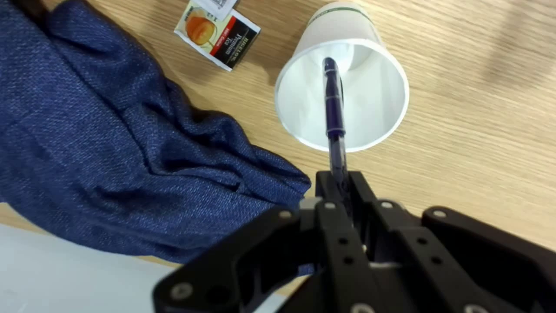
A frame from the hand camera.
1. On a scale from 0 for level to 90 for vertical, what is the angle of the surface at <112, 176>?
Approx. 38°.
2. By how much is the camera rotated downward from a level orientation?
Approx. 47°.
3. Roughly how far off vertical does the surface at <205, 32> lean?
Approx. 88°.
